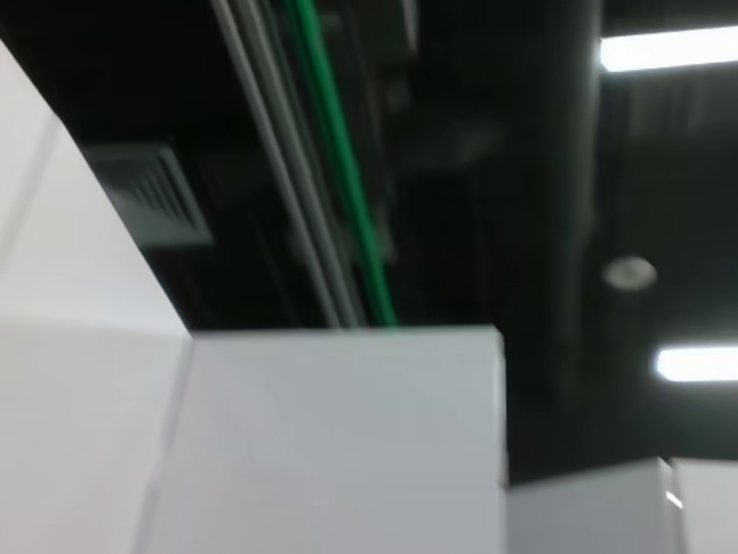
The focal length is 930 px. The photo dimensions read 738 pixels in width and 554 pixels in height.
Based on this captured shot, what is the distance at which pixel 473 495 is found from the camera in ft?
3.296

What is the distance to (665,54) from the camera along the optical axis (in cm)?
266.6

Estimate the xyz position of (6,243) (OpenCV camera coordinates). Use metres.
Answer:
(-0.299, -0.028, 0.782)

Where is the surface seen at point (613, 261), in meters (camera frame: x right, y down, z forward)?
(1.056, -0.066, 3.984)

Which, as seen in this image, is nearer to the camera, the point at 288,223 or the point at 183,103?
the point at 183,103

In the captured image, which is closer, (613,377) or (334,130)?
(334,130)

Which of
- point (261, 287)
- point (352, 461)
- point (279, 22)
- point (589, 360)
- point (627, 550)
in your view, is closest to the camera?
point (352, 461)

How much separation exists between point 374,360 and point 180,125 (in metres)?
1.793

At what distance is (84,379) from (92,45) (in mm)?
1791

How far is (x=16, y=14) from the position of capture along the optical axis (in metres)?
2.401

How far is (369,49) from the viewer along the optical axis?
250.0 cm

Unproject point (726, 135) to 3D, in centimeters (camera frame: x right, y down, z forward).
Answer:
(124.0, -49.3, 319.7)

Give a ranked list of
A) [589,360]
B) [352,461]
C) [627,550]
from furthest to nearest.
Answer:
[589,360], [627,550], [352,461]

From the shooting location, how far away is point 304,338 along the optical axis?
114.5 centimetres

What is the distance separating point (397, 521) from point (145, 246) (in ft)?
7.825

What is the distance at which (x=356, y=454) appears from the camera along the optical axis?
1.049 metres

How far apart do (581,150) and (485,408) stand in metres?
2.063

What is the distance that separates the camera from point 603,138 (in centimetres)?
309.1

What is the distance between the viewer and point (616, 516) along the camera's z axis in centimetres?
151.4

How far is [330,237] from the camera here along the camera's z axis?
2.958 meters

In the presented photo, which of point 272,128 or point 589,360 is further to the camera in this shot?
point 589,360

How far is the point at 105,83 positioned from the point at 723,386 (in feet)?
11.631

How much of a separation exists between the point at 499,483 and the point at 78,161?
0.552 metres
